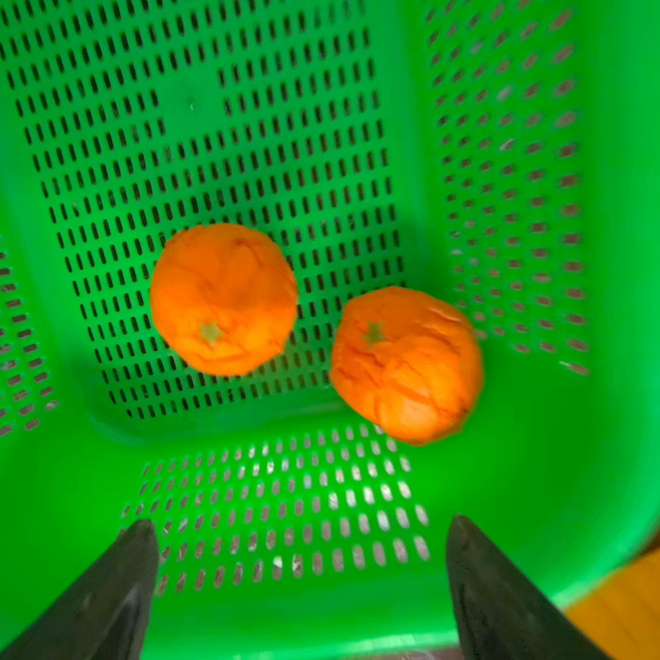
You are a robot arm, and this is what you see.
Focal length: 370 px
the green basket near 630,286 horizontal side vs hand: Right
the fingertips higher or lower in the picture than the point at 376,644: Higher
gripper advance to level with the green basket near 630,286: 2.5 cm
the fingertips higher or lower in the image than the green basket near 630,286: Lower
